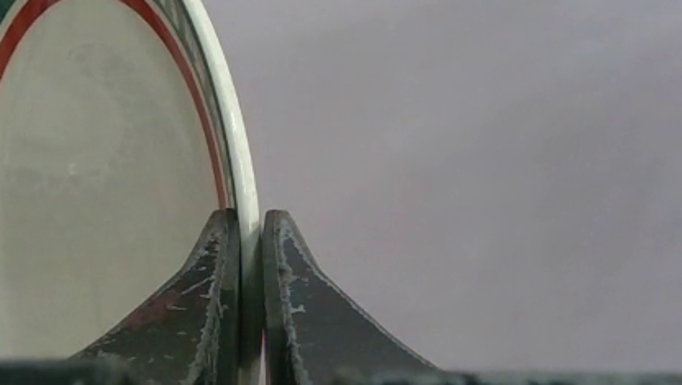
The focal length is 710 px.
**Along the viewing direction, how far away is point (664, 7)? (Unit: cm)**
Approx. 48.6 centimetres

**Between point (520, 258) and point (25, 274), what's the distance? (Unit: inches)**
Approx. 16.2 inches

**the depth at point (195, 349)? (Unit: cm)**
Approx. 8.0 centimetres

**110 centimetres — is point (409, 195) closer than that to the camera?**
Yes

